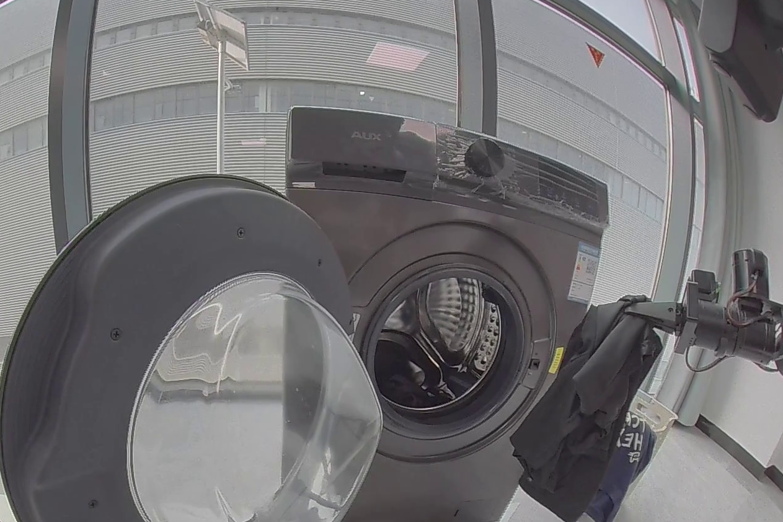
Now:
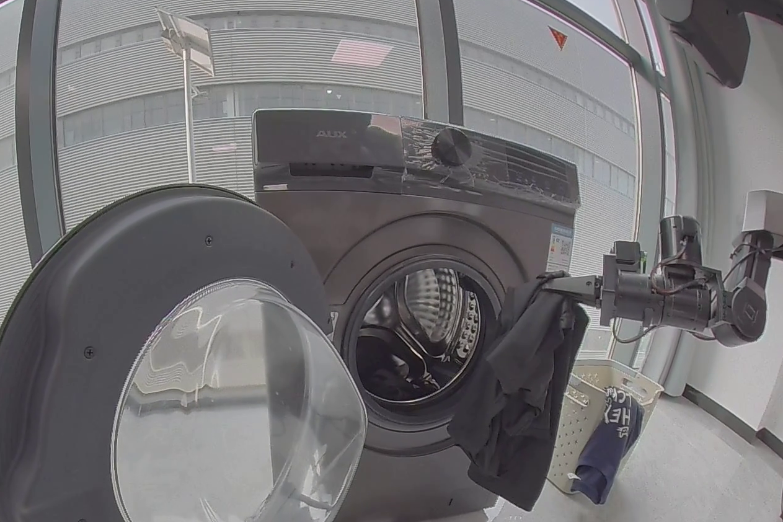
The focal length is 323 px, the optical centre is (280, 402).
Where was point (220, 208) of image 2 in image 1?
[253, 201]
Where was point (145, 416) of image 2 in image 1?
[165, 404]
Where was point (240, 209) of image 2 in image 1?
[273, 203]
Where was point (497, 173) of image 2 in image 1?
[528, 186]
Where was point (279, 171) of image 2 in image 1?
[311, 169]
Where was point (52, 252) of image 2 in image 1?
[85, 232]
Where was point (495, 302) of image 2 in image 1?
[518, 317]
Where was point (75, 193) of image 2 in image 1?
[103, 178]
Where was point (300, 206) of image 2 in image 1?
[328, 205]
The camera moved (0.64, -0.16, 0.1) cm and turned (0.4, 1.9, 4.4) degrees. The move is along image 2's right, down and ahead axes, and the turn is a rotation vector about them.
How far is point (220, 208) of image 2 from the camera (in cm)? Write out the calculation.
Same point in image 1: (253, 201)
Lens distortion: too large to triangulate
Depth ≈ 23.8 cm
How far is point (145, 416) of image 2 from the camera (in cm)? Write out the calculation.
Same point in image 1: (165, 404)
Lens distortion: small
Corrected for the turn = (165, 404) rotated by (-0.4, -1.9, -4.4) degrees = (153, 416)
Shift in x = 153 - 145 = 8 px, too small to triangulate
Depth ≈ 23.0 cm
